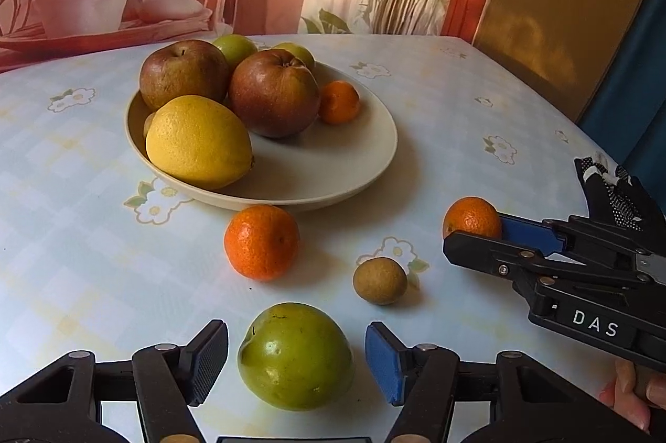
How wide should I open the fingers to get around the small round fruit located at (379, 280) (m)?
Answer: 0.027 m
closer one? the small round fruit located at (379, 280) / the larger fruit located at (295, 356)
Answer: the larger fruit
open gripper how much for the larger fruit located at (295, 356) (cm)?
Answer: 4.3 cm
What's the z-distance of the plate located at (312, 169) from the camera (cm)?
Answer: 26.6 cm
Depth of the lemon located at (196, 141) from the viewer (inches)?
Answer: 7.9 in
